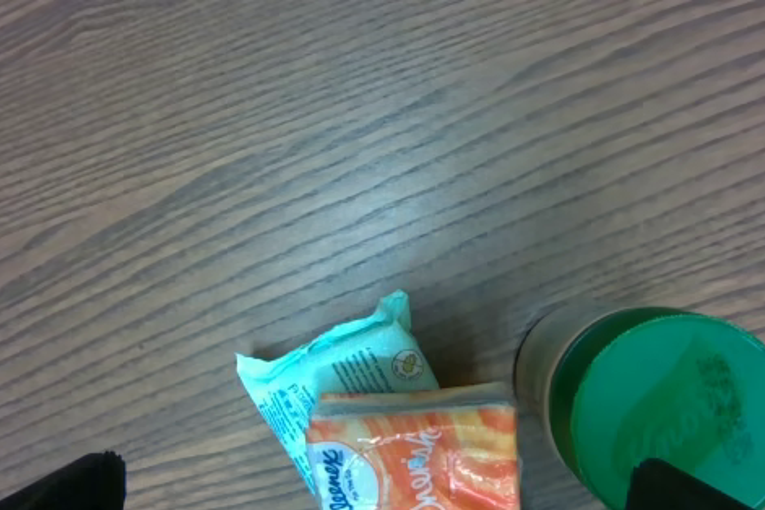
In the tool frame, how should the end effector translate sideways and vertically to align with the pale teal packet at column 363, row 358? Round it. 1 cm left and 4 cm down
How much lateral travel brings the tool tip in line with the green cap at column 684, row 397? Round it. 9 cm right
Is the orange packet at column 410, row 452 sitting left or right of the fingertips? right
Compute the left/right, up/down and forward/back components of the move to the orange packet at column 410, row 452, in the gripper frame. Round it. 1 cm right, 6 cm down and 7 cm forward
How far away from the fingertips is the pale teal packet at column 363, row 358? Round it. 11 cm
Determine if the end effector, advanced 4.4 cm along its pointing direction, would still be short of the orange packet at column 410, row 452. yes
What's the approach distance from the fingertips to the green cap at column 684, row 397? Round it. 5 cm
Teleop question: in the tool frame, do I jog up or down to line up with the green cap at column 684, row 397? down
